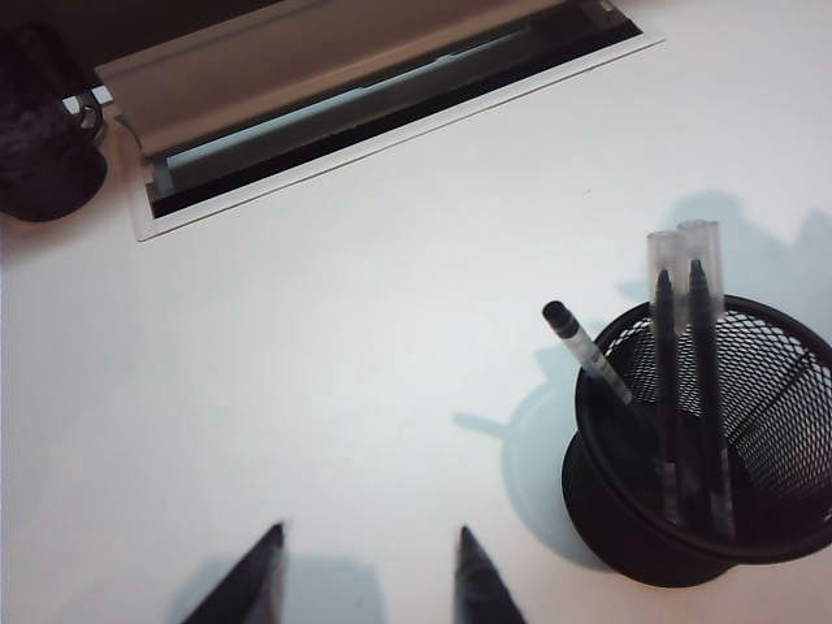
<question>Question for the scene: gripper goes 0.7m ahead in its facing direction — is the dark mug at [53, 168] still beyond it? Return a boolean.</question>
<answer>false</answer>
<question>tool tip to the pen container at [775, 363], distance please
[m]</question>
<answer>0.181m</answer>
<question>My fingers vs the dark mug at [53, 168]: how far apart, left to right? [m]</question>
<answer>0.238m to the left</answer>
